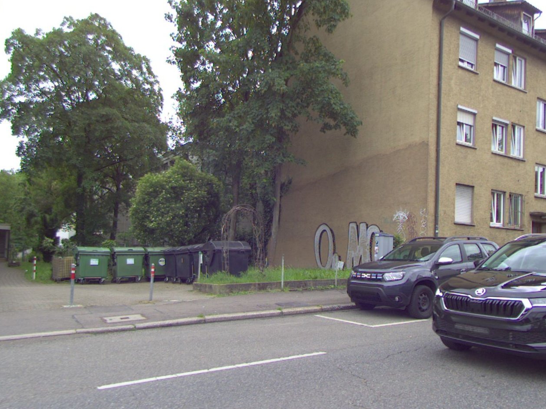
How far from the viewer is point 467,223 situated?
1700cm

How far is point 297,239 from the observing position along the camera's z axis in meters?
21.5

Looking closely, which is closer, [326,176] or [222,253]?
[222,253]

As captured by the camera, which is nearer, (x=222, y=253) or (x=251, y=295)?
(x=251, y=295)

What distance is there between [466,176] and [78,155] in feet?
74.7

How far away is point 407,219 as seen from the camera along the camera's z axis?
1612 centimetres

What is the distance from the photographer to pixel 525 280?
5.27m

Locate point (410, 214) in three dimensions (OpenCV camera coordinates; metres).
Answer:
(4.98, 0.36, 15.99)

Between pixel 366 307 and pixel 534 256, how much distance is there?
375 cm

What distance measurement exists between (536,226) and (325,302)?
15.1m

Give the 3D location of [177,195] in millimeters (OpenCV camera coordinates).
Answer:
(-5578, -508, 24786)

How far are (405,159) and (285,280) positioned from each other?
23.5 ft

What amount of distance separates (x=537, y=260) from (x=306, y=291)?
5.80 meters

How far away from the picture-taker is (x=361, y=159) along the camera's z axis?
18260mm

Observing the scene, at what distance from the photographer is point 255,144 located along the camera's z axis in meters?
16.2

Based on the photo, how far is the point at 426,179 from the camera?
1569 cm

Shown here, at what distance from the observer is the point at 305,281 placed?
12.6 m

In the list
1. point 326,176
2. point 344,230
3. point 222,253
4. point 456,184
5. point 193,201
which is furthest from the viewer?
point 193,201

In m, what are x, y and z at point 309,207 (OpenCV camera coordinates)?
(1.74, 0.15, 20.82)

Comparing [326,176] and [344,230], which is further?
[326,176]

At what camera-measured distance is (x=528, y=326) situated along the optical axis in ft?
17.2

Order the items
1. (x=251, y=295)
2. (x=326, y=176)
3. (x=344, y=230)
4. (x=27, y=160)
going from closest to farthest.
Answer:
(x=251, y=295) < (x=344, y=230) < (x=326, y=176) < (x=27, y=160)

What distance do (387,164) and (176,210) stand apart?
1093cm
